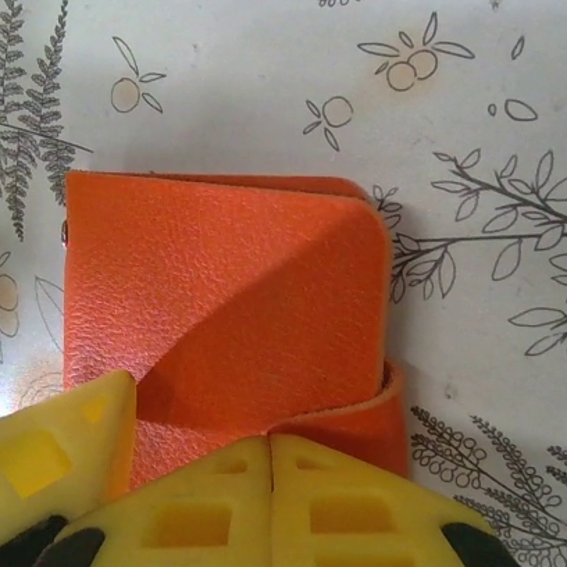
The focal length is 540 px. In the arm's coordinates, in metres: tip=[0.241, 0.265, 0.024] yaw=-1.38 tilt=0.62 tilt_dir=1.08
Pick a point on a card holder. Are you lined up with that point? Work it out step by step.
Card holder: at (218, 286)
Going straight down, the gripper lands at: (311, 433)
Error right in the picture: about -0.013 m
Error up in the picture: about 0.030 m
Picture right, in the arm's axes = (cos(yaw), sin(yaw)) = (cos(-1.38), sin(-1.38)) = (0.190, -0.982)
Picture up, in the arm's axes = (-sin(yaw), cos(yaw)) = (0.982, 0.190)
Move = error right * picture right + error up * picture up = -0.013 * (0.190, -0.982) + 0.030 * (0.982, 0.190) = (0.027, 0.018) m
New position = tip + move = (0.241, 0.265) + (0.027, 0.018) = (0.268, 0.283) m
Length of the move = sqrt(0.027^2 + 0.018^2) = 0.032 m
Lined up (within 0.02 m)? 0.032 >= 0.02, so no
